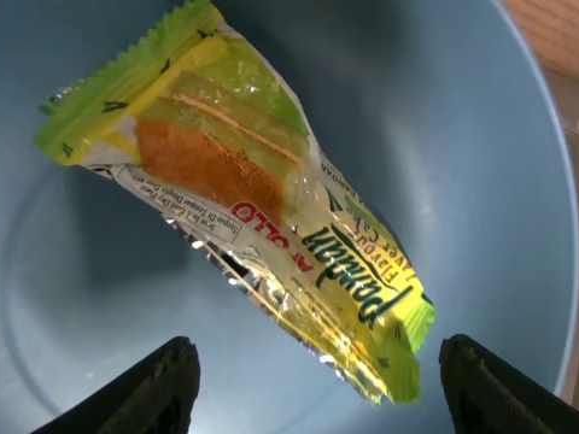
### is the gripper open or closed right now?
it's open

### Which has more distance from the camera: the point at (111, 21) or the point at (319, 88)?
point at (319, 88)

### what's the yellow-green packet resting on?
it's on a round blue-grey dish, with a bit of wood showing at the corner.

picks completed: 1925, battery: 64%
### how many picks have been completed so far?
1925 picks have been completed so far.

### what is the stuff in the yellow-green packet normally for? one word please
eating

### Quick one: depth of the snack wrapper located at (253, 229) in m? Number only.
0.111

